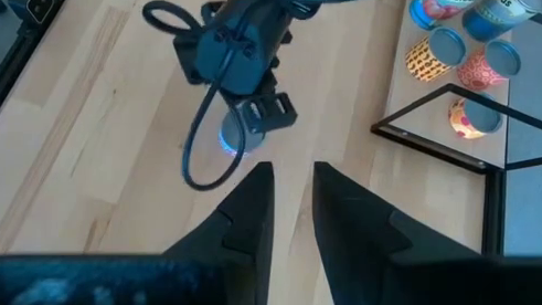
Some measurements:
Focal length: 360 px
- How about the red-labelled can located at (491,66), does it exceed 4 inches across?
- no
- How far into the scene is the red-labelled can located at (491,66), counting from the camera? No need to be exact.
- 20 inches
